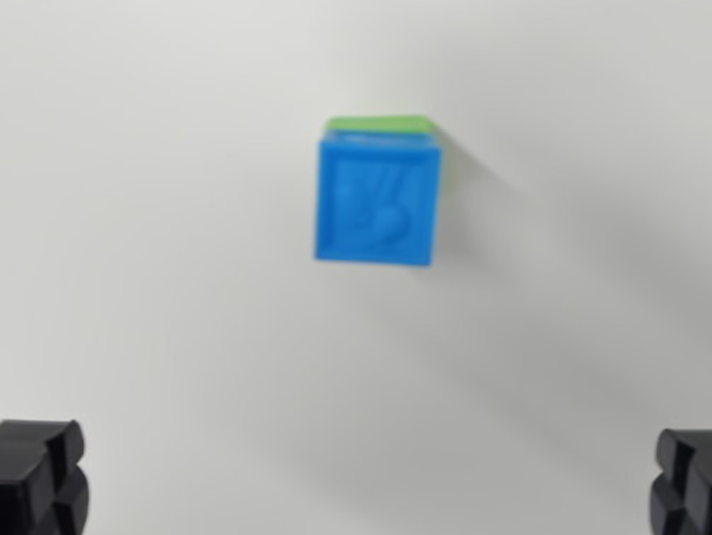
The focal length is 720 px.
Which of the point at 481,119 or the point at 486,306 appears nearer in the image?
the point at 481,119

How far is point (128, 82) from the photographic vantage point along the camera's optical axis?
411 millimetres

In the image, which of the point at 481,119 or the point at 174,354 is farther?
the point at 174,354

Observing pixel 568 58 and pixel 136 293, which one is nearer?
pixel 568 58

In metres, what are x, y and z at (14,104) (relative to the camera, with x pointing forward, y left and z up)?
(0.415, 0.193, 0.093)

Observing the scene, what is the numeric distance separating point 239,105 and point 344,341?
0.157 metres

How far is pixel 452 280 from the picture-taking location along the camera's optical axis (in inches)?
17.27

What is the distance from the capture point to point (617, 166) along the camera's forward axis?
415mm

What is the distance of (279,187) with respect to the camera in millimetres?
425

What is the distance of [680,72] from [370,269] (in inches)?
8.28

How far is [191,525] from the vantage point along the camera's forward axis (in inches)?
19.39

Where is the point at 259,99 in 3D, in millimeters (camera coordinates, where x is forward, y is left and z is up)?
(411, 55, 96)

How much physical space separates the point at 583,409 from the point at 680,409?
0.062 m

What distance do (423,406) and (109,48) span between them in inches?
11.21

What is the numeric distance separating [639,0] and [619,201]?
112 mm

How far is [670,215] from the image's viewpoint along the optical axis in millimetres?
422

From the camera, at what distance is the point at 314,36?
1.312 feet

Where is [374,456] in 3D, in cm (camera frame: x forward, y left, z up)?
(47.4, -1.2, -12.4)

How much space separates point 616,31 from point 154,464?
38.9 centimetres

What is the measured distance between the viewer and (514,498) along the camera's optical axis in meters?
0.481

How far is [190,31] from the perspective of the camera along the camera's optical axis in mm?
402
